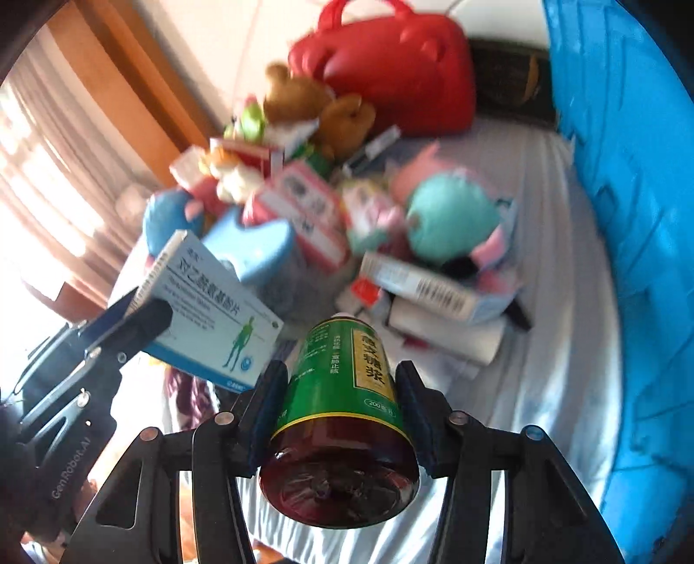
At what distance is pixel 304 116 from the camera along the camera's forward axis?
1.024ft

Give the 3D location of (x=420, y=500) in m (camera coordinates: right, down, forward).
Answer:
(0.063, 0.172, 0.166)

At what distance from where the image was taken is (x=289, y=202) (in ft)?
0.815

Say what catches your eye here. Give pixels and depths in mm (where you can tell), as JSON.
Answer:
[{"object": "brown syrup bottle", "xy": [342, 403], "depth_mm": 79}, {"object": "sheet-covered table", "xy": [551, 347], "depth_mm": 187}, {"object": "blue crate", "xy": [628, 216]}]

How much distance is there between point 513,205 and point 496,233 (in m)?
0.109

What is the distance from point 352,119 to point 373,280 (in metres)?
0.263

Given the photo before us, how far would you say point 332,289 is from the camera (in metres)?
0.254

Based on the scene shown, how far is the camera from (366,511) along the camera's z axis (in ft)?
0.216

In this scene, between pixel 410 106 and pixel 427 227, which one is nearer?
pixel 427 227

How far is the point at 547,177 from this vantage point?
0.275 meters

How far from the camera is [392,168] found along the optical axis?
372 mm

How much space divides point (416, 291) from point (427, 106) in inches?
13.30

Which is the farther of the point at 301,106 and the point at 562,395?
the point at 301,106

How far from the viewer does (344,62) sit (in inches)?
11.39

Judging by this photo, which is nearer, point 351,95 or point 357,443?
point 357,443

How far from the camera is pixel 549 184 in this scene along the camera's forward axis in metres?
0.269

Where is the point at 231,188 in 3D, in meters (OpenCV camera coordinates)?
(-0.116, -0.107, 0.245)

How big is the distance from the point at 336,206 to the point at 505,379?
23.6cm
